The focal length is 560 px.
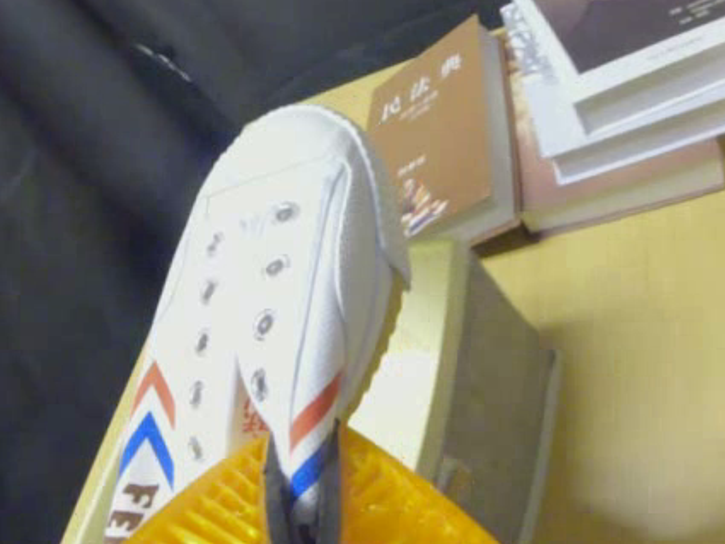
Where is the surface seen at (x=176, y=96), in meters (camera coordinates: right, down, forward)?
(-0.347, -0.377, 0.962)

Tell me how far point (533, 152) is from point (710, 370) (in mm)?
236

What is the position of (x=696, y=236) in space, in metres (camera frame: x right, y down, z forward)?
(0.238, -0.023, 0.347)

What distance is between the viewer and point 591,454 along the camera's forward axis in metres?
0.314

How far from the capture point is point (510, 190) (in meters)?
0.395

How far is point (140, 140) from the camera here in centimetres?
90.9

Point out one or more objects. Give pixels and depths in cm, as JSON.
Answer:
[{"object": "brown book", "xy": [439, 132], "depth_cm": 48.0}, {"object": "storage box", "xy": [490, 406], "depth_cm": 25.2}, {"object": "white canvas shoe", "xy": [268, 285], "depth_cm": 14.7}]

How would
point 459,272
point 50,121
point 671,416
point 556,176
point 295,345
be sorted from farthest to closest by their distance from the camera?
point 50,121 → point 556,176 → point 671,416 → point 459,272 → point 295,345

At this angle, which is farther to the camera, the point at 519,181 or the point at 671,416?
the point at 519,181

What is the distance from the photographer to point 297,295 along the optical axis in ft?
0.451

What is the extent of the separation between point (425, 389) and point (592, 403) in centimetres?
18.1

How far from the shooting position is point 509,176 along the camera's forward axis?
0.401m

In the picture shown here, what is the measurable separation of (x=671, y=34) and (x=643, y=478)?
12.88 inches

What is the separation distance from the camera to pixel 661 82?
314mm

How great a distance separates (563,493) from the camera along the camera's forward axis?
0.308m

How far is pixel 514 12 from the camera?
0.513 metres

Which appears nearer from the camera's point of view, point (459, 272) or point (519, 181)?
point (459, 272)

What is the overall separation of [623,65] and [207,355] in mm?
332
